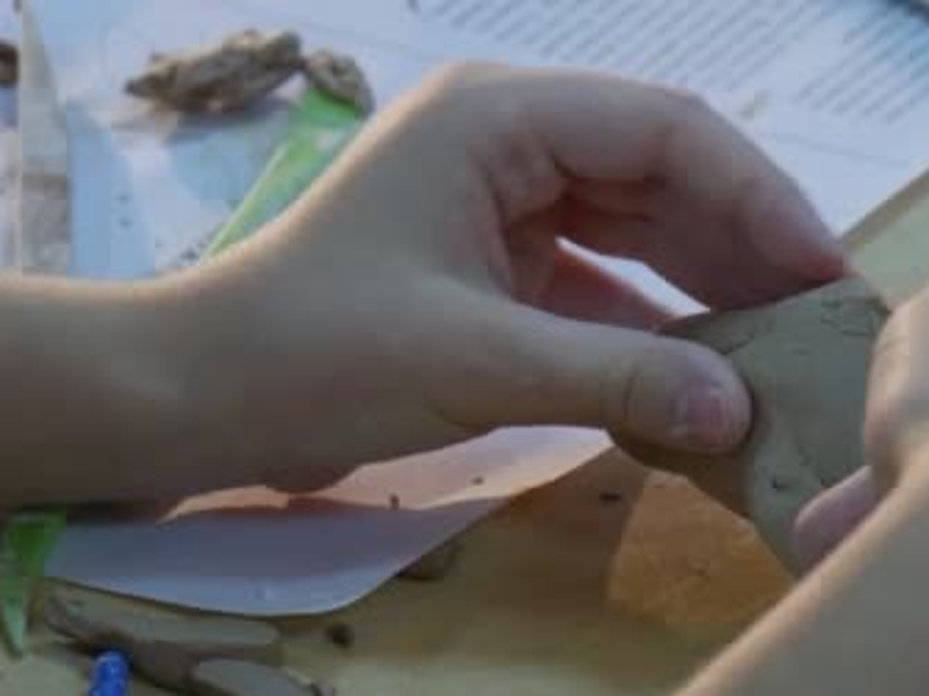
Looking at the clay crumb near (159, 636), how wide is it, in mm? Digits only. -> 13
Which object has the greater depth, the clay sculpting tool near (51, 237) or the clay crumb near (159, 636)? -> clay sculpting tool
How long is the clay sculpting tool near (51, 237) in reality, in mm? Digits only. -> 153
